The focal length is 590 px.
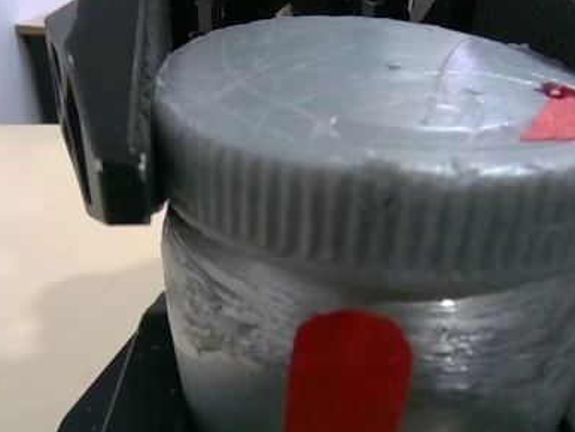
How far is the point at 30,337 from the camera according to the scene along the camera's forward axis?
1.114 feet

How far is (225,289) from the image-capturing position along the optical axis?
56 mm

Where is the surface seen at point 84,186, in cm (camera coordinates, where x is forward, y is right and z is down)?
(6.1, -2.1, -0.3)

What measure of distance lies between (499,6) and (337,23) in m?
0.039

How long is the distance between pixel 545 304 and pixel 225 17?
83mm

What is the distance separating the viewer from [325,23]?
0.244 ft

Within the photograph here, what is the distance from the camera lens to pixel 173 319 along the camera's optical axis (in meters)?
0.062

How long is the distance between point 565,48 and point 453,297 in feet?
0.137

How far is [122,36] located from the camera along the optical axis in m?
0.068

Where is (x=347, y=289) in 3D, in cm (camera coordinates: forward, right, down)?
(5.2, 0.5, 0.7)

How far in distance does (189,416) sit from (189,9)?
2.97 inches

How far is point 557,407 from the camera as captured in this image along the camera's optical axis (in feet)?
0.194

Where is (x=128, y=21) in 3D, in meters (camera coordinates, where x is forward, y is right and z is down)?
(0.070, -0.018, -0.022)

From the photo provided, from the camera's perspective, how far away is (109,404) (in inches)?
2.45

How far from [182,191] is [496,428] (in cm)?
3.8

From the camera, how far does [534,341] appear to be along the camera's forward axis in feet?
0.179

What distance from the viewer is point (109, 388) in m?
0.064
